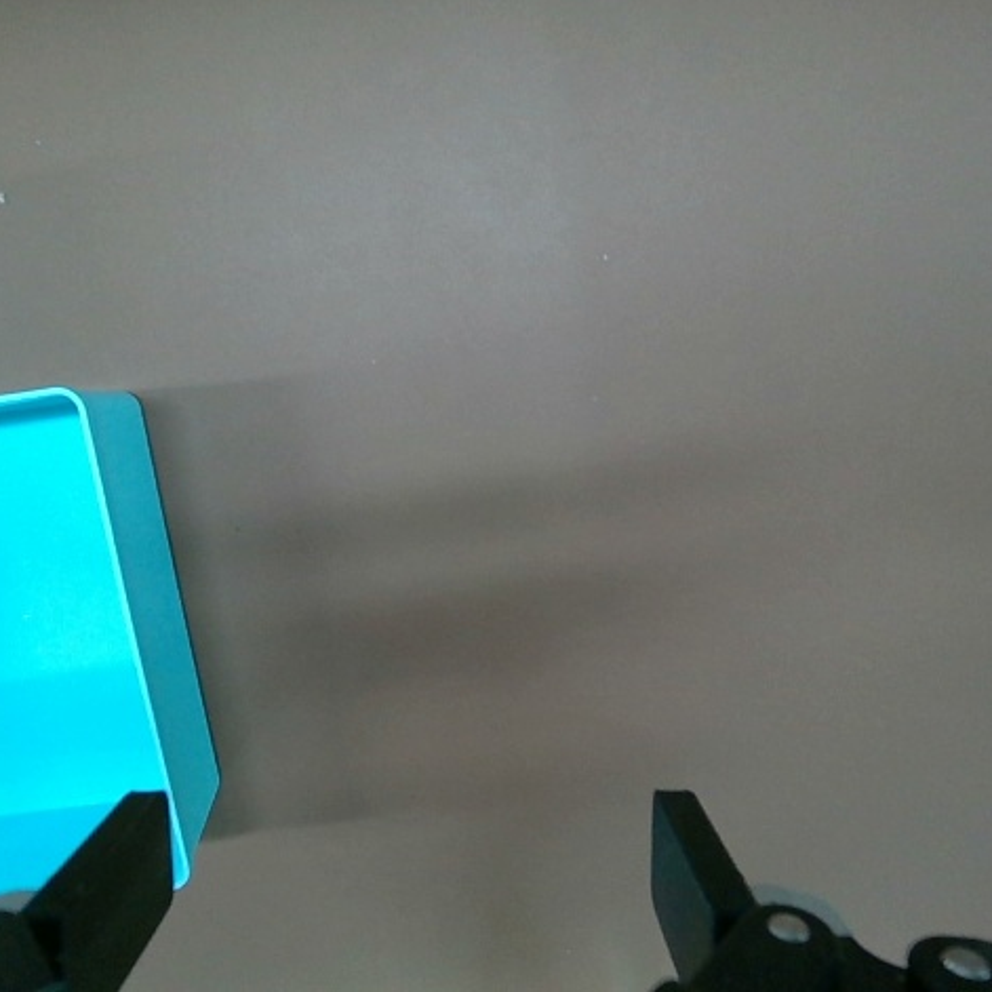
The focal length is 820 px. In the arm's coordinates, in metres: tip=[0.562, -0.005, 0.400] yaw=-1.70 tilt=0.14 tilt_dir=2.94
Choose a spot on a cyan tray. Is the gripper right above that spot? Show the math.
Cyan tray: pixel (154, 592)
Where the gripper would land: (455, 454)
Offset right in the image ≈ -0.194 m
Offset up in the image ≈ -0.077 m
Image right, in the arm's axes = (cos(yaw), sin(yaw)) = (cos(-1.70), sin(-1.70)) = (-0.129, -0.992)
Image up, in the arm's axes = (-sin(yaw), cos(yaw)) = (0.992, -0.129)
Move = offset right · image right + offset up · image up = -0.194 · (-0.129, -0.992) + (-0.077) · (0.992, -0.129) = (-0.051, 0.202) m
Goal = tip + move = (0.562, -0.005) + (-0.051, 0.202) = (0.511, 0.197) m
Distance to move = √((-0.051)² + 0.202²) = 0.208 m
Lined up (within 0.02 m)? 0.208 ≥ 0.02, so no
